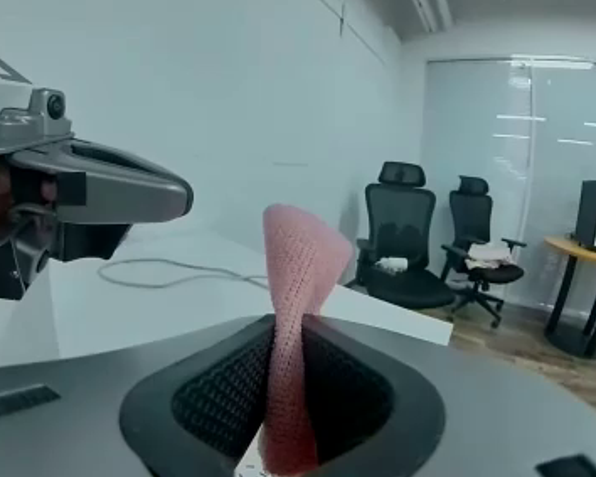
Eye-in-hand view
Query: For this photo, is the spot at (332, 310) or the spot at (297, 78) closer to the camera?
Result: The spot at (332, 310)
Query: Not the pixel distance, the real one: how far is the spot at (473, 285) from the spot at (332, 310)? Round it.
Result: 218 cm
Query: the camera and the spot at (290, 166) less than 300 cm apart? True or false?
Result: True
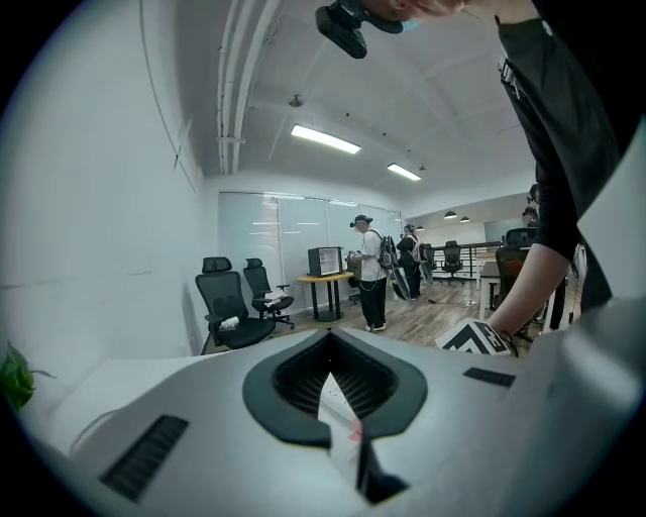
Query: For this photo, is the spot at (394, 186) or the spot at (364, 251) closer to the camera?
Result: The spot at (364, 251)
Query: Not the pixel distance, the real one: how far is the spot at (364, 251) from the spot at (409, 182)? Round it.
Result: 445 cm
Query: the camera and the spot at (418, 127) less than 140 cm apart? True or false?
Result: False
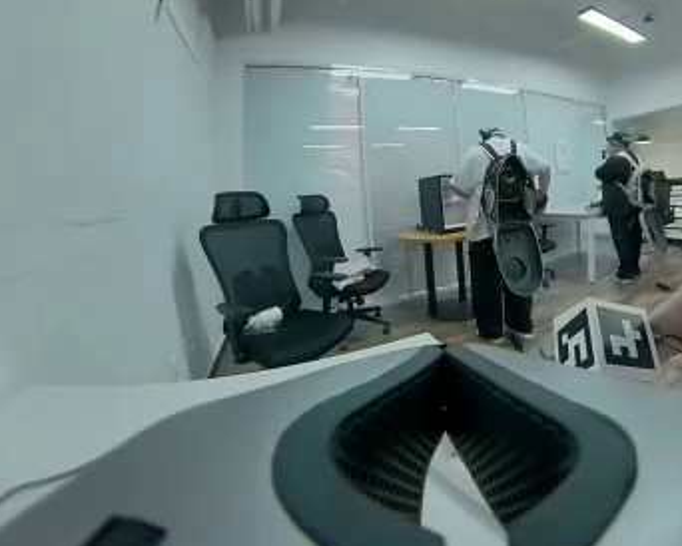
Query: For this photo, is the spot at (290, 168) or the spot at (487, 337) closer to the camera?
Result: The spot at (487, 337)
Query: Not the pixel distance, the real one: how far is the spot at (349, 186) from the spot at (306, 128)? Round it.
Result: 69 cm
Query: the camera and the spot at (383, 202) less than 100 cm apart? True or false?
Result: False
